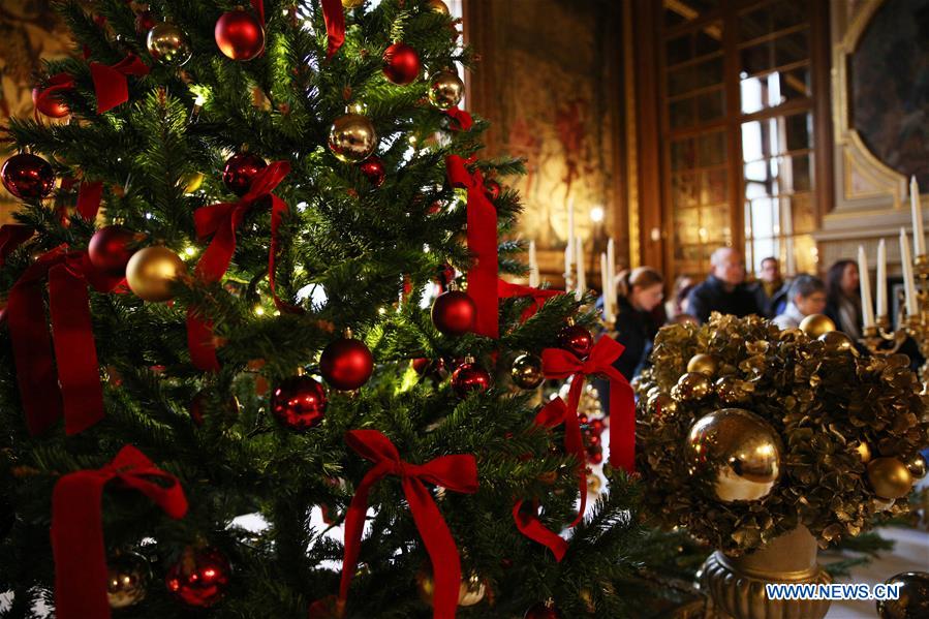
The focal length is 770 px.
**How far are the woman with dark hair at (843, 298) and point (51, 29) from each other in cm? Reply in plain English.**
That's roughly 466.4 cm.

**How do the red ornament ball at (199, 578) and the woman with dark hair at (843, 298) compare, which is closer to the camera? Reply in plain English.**
The red ornament ball is in front.

**How far from the camera would you say the white candle at (865, 288) is in cm? Reply in plain English.**
About 232.5 cm from the camera.

**Along the viewing direction, how far away is the large gold sphere ornament at (735, 455) in cm? Reply in plain English.**
Maybe 125.9 cm.

**Estimate the camera's range to the red velvet ribbon bow at (226, 248). Report lengths in cm. Reply in plain English.**
Somewhere near 104.9 cm.

**Which would the camera see as farther away: point (300, 54) or point (51, 29)? Reply in plain English.**
Point (51, 29) sits farther back.

